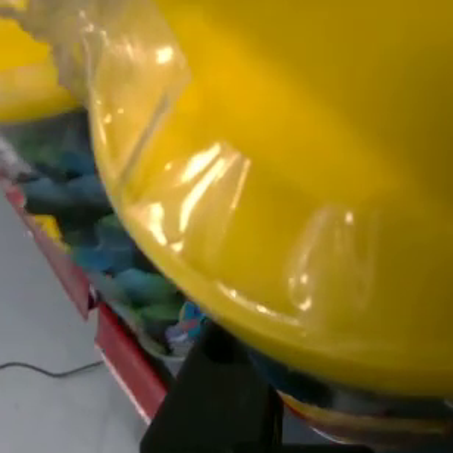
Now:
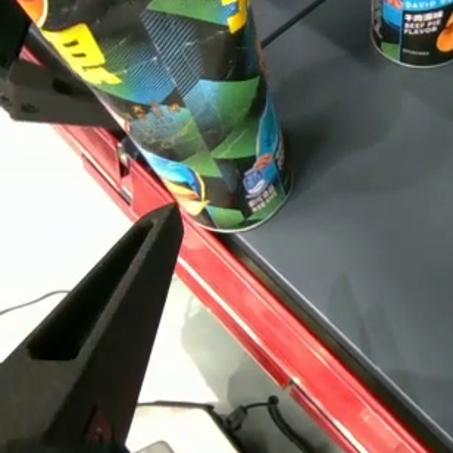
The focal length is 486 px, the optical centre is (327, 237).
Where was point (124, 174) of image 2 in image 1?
[91, 307]
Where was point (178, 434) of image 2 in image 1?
out of view
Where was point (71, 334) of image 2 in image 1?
on the gripper
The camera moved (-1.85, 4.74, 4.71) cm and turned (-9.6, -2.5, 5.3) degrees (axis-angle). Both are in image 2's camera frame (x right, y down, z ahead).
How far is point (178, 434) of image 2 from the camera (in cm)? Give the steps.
In image 1: out of view, so can't triangulate
Depth ≈ 91.9 cm
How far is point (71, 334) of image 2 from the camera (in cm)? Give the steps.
In image 1: it moves with the camera, so can't triangulate
Depth ≈ 8.5 cm
